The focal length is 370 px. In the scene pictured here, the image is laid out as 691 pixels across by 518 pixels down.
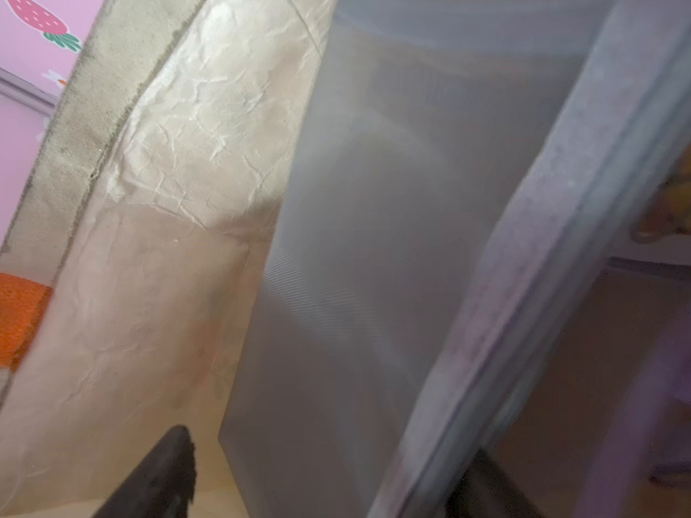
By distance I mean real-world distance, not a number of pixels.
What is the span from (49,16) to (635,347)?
1.989 ft

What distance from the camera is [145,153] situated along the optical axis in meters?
0.187

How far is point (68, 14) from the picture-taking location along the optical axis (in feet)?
1.292

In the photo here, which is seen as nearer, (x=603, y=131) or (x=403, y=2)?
(x=603, y=131)

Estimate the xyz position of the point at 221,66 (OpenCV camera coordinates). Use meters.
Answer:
(-0.057, -0.082, 0.163)

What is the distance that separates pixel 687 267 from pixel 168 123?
22.0cm

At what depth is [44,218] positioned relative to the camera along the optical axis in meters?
0.176

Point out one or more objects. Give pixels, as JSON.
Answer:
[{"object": "grey mesh pencil pouch", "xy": [391, 228]}]

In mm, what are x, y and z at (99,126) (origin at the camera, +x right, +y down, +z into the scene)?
(-121, -61, 169)

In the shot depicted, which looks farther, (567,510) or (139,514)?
(567,510)

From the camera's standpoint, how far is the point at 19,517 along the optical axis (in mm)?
141

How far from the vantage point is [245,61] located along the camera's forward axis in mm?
164

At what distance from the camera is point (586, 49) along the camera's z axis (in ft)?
0.222

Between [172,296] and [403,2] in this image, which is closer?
[403,2]

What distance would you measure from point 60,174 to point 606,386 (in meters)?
0.250

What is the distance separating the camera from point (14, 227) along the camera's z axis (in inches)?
6.85

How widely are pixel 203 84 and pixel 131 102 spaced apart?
0.116 feet

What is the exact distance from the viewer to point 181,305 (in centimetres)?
21.1
